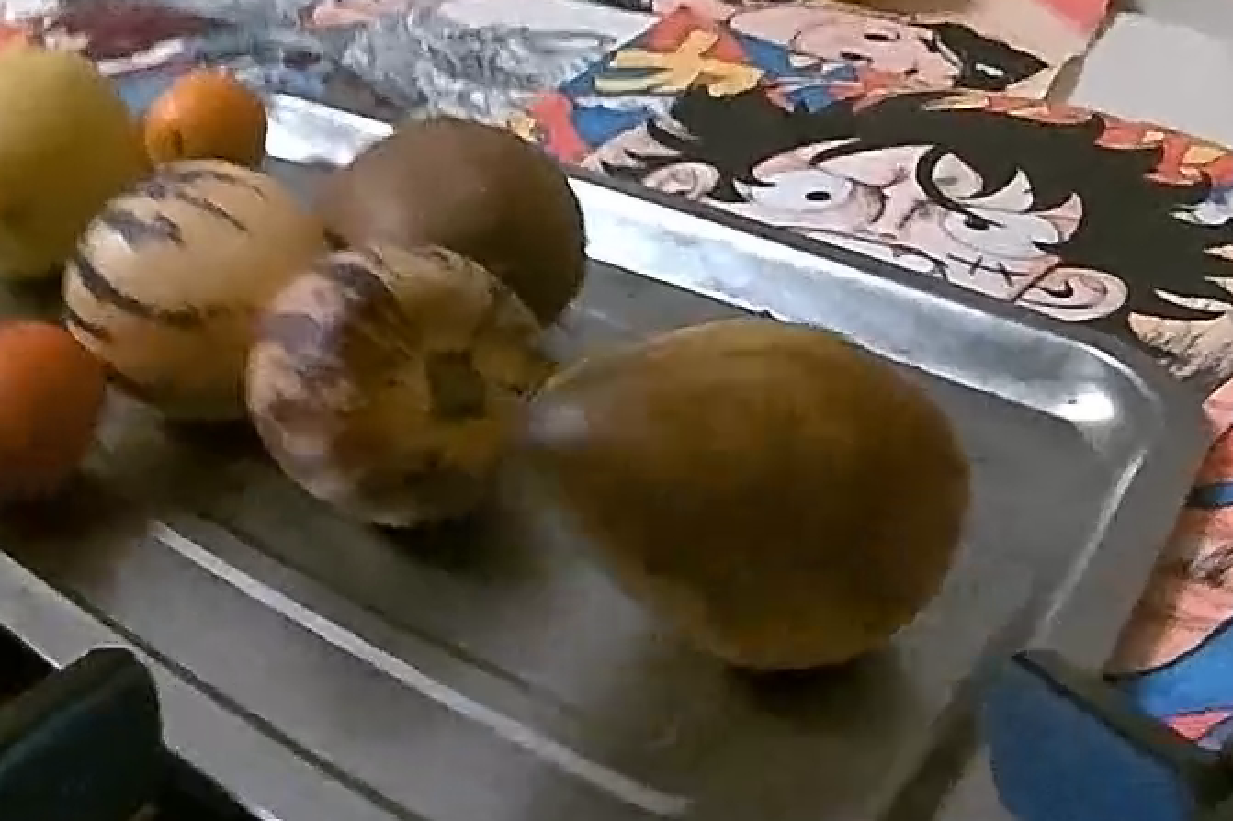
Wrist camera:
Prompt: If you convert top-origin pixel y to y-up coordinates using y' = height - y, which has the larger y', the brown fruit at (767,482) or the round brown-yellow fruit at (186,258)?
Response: The round brown-yellow fruit.

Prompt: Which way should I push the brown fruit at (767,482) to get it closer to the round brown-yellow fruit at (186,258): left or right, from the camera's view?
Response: Left.

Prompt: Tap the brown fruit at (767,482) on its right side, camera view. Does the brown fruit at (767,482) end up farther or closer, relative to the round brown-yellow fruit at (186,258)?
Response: Closer.

